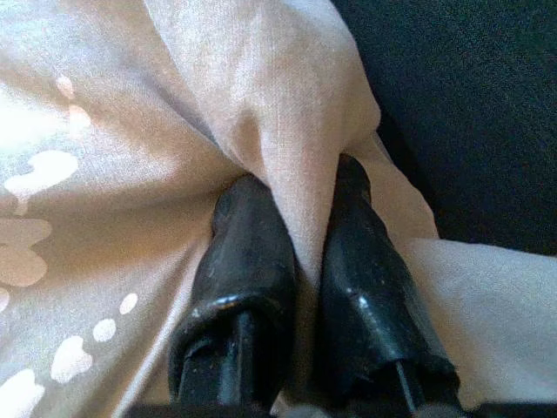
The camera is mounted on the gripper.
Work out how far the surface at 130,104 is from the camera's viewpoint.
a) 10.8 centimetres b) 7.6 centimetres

b

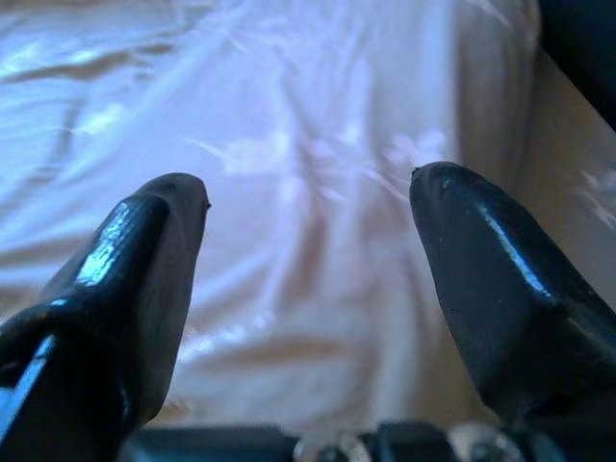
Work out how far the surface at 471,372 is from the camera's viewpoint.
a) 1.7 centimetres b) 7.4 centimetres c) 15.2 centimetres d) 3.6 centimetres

b

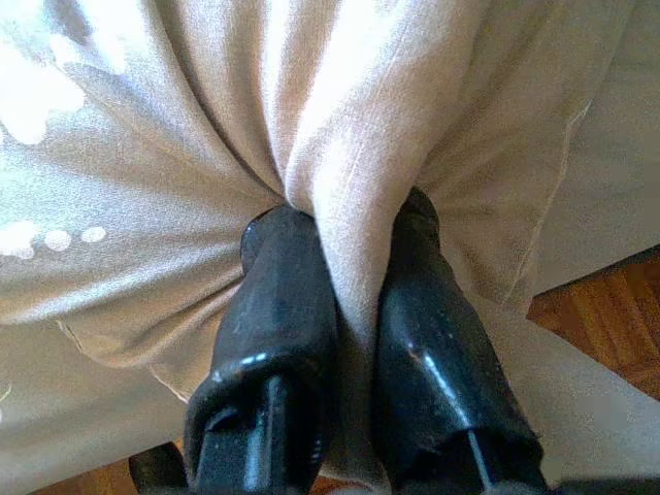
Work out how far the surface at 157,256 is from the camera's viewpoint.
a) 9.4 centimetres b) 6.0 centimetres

a

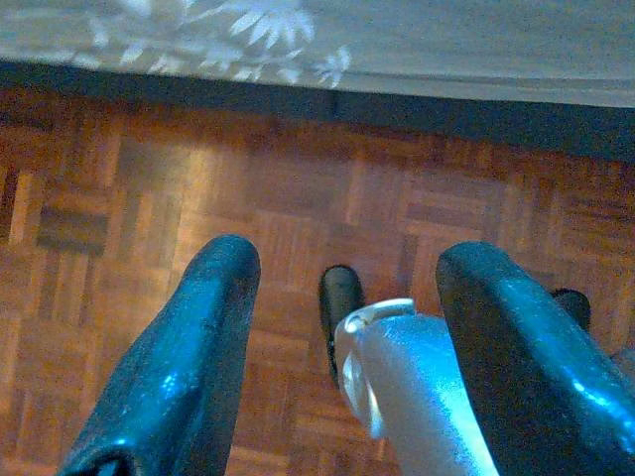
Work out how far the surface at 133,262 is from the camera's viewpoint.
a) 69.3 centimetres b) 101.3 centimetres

a

